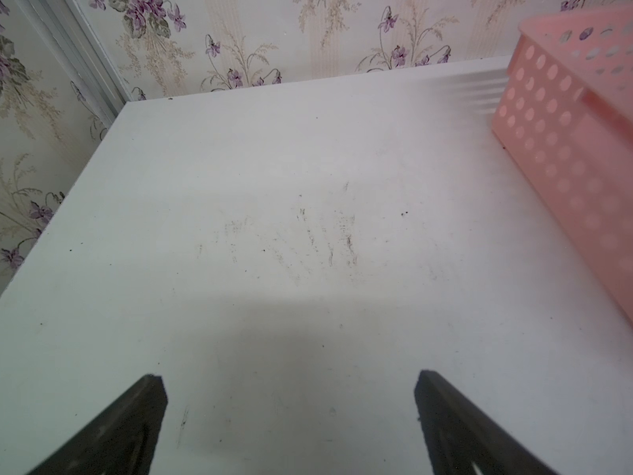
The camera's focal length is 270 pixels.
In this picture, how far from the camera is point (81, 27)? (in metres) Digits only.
0.312
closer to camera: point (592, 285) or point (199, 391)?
point (199, 391)
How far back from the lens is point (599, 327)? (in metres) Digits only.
0.172
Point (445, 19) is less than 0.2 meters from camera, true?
No
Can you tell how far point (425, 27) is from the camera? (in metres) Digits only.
0.356
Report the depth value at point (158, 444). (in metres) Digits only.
0.146
